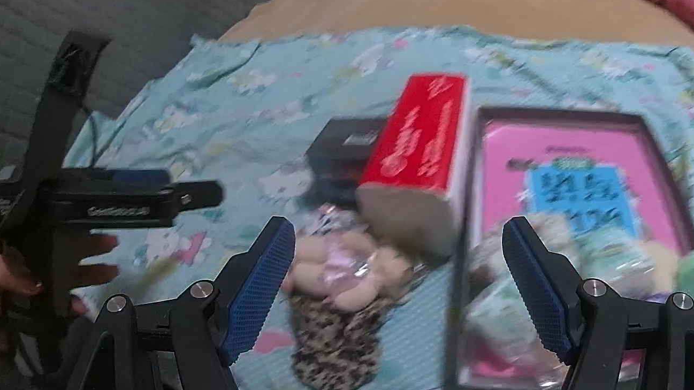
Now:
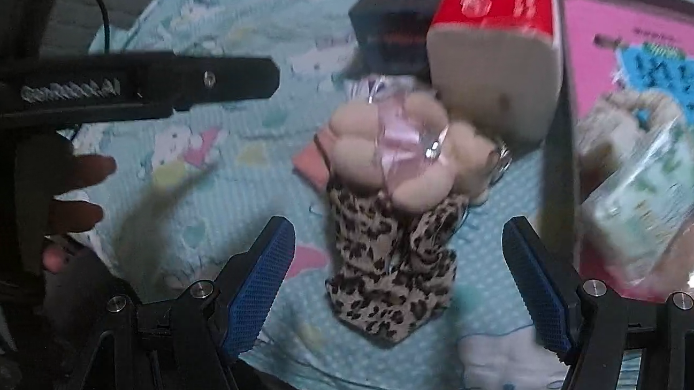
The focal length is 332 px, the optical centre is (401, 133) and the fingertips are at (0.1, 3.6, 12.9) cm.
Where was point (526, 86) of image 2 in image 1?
[432, 223]
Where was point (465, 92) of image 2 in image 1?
[390, 225]
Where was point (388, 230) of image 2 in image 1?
[331, 323]
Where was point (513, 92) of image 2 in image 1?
[425, 225]
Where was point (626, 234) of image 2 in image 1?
[496, 326]
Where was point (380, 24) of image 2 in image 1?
[328, 165]
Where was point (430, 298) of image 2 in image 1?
[363, 367]
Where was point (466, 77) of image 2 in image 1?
[389, 216]
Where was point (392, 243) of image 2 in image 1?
[336, 331]
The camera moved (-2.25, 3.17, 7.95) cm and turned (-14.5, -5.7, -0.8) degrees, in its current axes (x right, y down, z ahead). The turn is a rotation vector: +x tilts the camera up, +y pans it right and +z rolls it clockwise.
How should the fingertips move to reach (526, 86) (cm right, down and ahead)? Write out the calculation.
Match in image 1: (432, 223)
Lens distortion: too large to triangulate
Depth by eye ≈ 17.7 cm
Right of the camera ≈ 7.0 cm
Down from the camera ≈ -2.6 cm
Offset = (right, down, depth) − fingertips = (7.0, -2.6, 17.7) − (0.1, 3.6, 12.9) = (6.9, -6.2, 4.8) cm
Is that point where the fingertips would close? no
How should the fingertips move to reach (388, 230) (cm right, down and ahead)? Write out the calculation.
Match in image 1: (331, 323)
Lens distortion: too large to triangulate
Depth by eye ≈ 15.6 cm
Right of the camera ≈ -0.7 cm
Down from the camera ≈ 4.8 cm
Offset = (right, down, depth) − fingertips = (-0.7, 4.8, 15.6) − (0.1, 3.6, 12.9) = (-0.8, 1.2, 2.7) cm
Is that point where the fingertips would close? no
